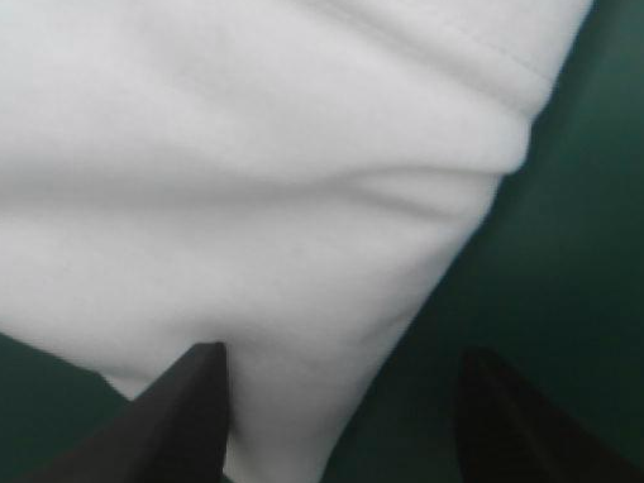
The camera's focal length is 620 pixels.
How far back from the lens is the point at (588, 185)? Use a full sentence. -> From where the picture was taken, the point at (588, 185) is about 11.9 cm away.
The point at (335, 476) further away than the point at (205, 229)? -> Yep
Guess how far the point at (98, 75) is from the lens. Use a full sentence. -> The point at (98, 75) sits 11.0 cm from the camera.
please estimate depth for the point at (238, 363)
Use a full sentence. -> The point at (238, 363) appears at a camera distance of 12.3 cm.
Tell me by how much the point at (38, 458) is farther from the camera than the point at (621, 443). Use a full sentence. -> The difference in camera distance, the point at (38, 458) minus the point at (621, 443), is 7.1 cm.
Please determine how far apart the point at (335, 476) and the point at (621, 443) are. Use a full sentence. -> The Euclidean distance from the point at (335, 476) to the point at (621, 443) measures 6.4 cm.
